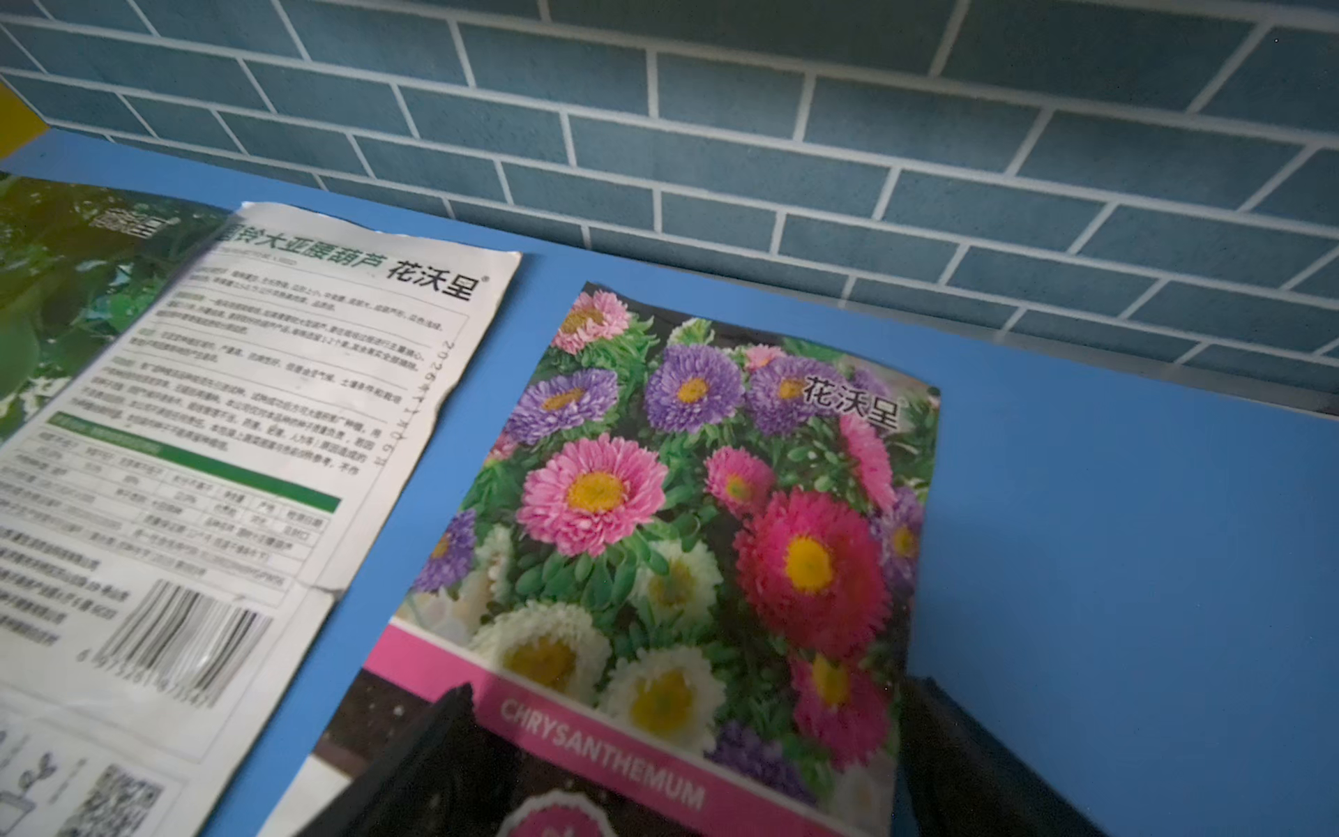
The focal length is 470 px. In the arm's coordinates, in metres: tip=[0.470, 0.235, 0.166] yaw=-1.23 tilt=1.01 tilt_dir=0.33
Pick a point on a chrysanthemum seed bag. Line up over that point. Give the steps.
Chrysanthemum seed bag: pixel (694, 523)
Going straight down, the gripper lands at: (678, 704)
Offset right in the picture ≈ 0.004 m
Offset up in the picture ≈ 0.038 m
Picture right, in the arm's axes = (cos(yaw), sin(yaw)) = (cos(-1.23), sin(-1.23)) = (0.334, -0.942)
Picture up, in the arm's axes = (-sin(yaw), cos(yaw)) = (0.942, 0.334)
Move = offset right × picture right + offset up × picture up = 0.004 × (0.334, -0.942) + 0.038 × (0.942, 0.334) = (0.037, 0.009) m
New position = tip + move = (0.470, 0.235) + (0.037, 0.009) = (0.507, 0.244) m
Length of the move = √(0.037² + 0.009²) = 0.038 m
Lined up before moving (within 0.02 m)? 0.038 ≥ 0.02, so no
